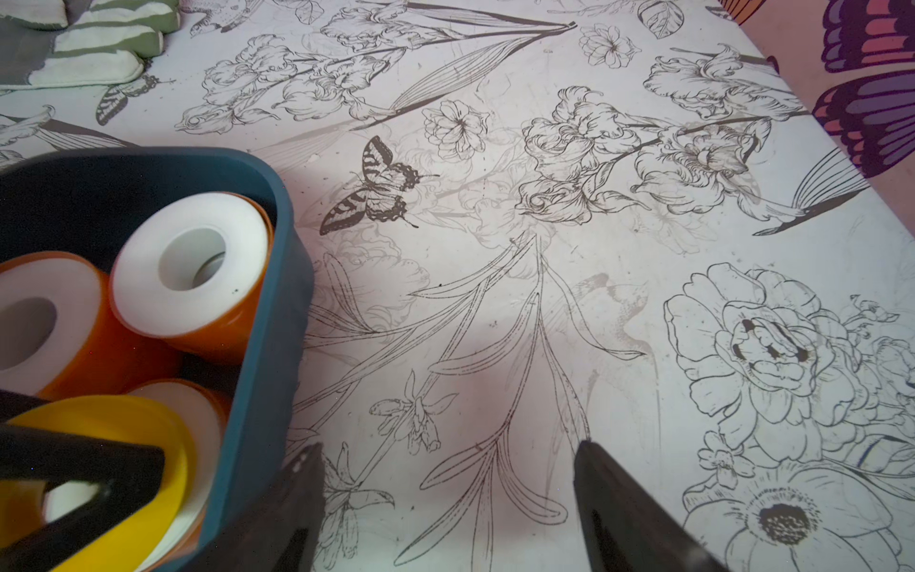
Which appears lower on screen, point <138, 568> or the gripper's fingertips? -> In the image, point <138, 568> appears lower than the gripper's fingertips.
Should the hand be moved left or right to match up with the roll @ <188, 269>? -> From what I can see, left.
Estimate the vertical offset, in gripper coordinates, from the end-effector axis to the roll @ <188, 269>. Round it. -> It's 0.02 m up.
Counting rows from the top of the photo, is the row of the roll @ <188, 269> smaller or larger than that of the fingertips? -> The row number is smaller for the roll @ <188, 269>.
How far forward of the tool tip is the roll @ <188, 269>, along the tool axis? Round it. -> About 0.08 m along the axis.
